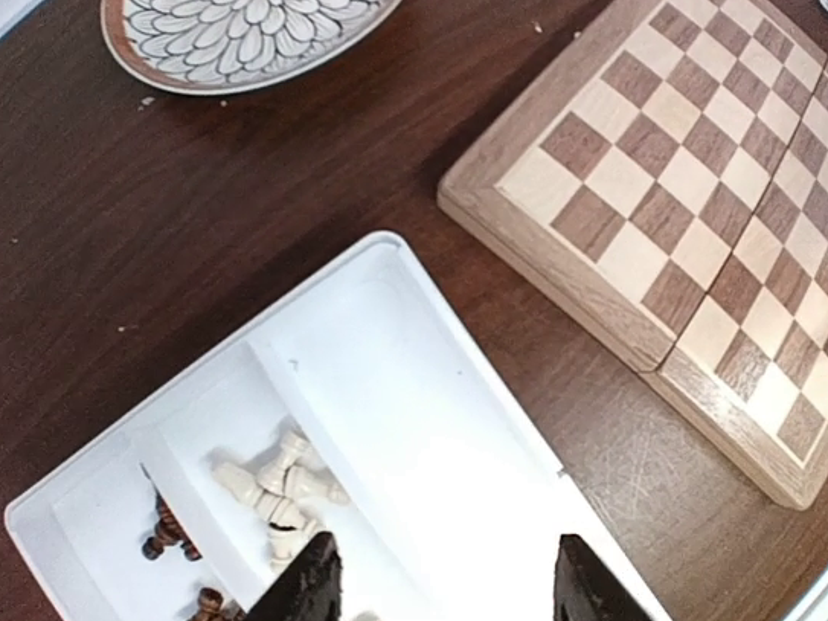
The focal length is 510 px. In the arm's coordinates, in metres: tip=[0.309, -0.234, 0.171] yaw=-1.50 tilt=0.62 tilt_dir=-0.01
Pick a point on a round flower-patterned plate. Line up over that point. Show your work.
Round flower-patterned plate: at (224, 2)
Where the gripper would land: (430, 458)
Offset right in the picture: about -0.136 m
Offset up in the picture: about 0.268 m
Picture right, in the arm's axes = (cos(yaw), sin(yaw)) = (cos(-1.50), sin(-1.50)) = (0.071, -0.997)
Picture up, in the arm's axes = (-sin(yaw), cos(yaw)) = (0.997, 0.071)
Move = offset right * picture right + offset up * picture up = -0.136 * (0.071, -0.997) + 0.268 * (0.997, 0.071) = (0.258, 0.155) m
Target = tip + move = (0.309, -0.234) + (0.258, 0.155) = (0.567, -0.079) m
Length of the move = sqrt(0.258^2 + 0.155^2) = 0.301 m
Lined up before moving (within 0.02 m)? 0.301 >= 0.02, so no
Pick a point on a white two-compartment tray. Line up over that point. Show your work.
White two-compartment tray: at (363, 360)
Where the gripper would land: (430, 458)
Offset right in the picture: about -0.034 m
Offset up in the picture: about 0.049 m
Picture right, in the arm's axes = (cos(yaw), sin(yaw)) = (cos(-1.50), sin(-1.50)) = (0.071, -0.997)
Picture up, in the arm's axes = (-sin(yaw), cos(yaw)) = (0.997, 0.071)
Move = offset right * picture right + offset up * picture up = -0.034 * (0.071, -0.997) + 0.049 * (0.997, 0.071) = (0.046, 0.037) m
Target = tip + move = (0.309, -0.234) + (0.046, 0.037) = (0.355, -0.197) m
Length of the move = sqrt(0.046^2 + 0.037^2) = 0.059 m
Lined up before moving (within 0.02 m)? 0.059 >= 0.02, so no
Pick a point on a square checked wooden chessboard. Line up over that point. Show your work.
Square checked wooden chessboard: at (682, 182)
Where the gripper would land: (430, 458)
Offset right in the picture: about 0.135 m
Offset up in the picture: about 0.143 m
Picture right, in the arm's axes = (cos(yaw), sin(yaw)) = (cos(-1.50), sin(-1.50)) = (0.071, -0.997)
Picture up, in the arm's axes = (-sin(yaw), cos(yaw)) = (0.997, 0.071)
Move = offset right * picture right + offset up * picture up = 0.135 * (0.071, -0.997) + 0.143 * (0.997, 0.071) = (0.152, -0.124) m
Target = tip + move = (0.309, -0.234) + (0.152, -0.124) = (0.461, -0.358) m
Length of the move = sqrt(0.152^2 + (-0.124)^2) = 0.196 m
Lined up before moving (within 0.02 m)? 0.196 >= 0.02, so no
